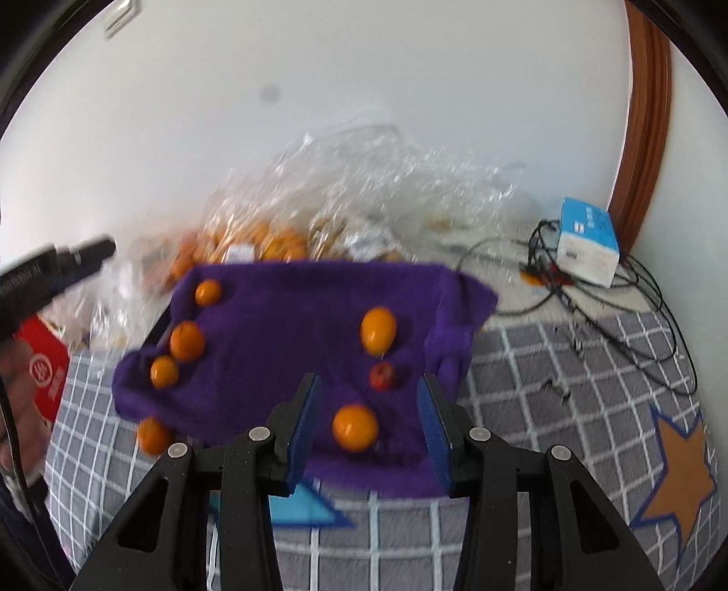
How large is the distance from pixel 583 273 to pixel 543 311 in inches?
4.10

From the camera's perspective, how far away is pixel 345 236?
0.322 metres

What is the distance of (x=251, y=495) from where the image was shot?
5.2cm

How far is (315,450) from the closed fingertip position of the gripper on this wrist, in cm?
10.7

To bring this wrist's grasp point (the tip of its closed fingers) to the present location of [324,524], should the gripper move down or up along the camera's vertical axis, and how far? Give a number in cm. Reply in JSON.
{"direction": "down", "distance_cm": 11.8}

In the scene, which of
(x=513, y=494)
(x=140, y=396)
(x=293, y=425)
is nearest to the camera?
(x=513, y=494)

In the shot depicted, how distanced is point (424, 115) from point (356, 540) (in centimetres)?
45.3

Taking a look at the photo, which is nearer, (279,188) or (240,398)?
(240,398)

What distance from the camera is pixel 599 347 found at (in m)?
0.222

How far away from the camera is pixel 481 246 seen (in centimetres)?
33.1

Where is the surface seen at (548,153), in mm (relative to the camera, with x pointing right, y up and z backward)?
(272, 238, -313)

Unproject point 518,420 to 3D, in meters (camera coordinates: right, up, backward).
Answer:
(0.120, -0.089, -0.191)

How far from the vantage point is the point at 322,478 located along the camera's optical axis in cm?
16.7

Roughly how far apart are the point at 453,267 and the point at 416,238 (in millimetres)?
56

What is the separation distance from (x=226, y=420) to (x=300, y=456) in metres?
0.185

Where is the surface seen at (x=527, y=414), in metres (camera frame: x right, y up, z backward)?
(0.129, -0.085, -0.192)

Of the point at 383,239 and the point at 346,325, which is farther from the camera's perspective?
the point at 383,239

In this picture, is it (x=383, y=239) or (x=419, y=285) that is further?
(x=383, y=239)

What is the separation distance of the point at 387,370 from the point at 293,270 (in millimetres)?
164

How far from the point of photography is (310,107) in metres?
0.295

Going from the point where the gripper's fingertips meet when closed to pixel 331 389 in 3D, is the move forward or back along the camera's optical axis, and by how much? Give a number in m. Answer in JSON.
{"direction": "forward", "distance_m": 0.101}

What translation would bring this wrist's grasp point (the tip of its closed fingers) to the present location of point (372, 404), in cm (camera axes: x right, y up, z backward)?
(0.2, -3.9, -8.8)

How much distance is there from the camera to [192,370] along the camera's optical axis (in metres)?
0.255

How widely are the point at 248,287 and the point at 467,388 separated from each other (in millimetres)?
271

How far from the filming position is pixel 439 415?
86 millimetres

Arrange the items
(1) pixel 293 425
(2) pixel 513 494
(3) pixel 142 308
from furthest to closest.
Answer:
(3) pixel 142 308 > (1) pixel 293 425 > (2) pixel 513 494

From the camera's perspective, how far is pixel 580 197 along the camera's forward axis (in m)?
0.353
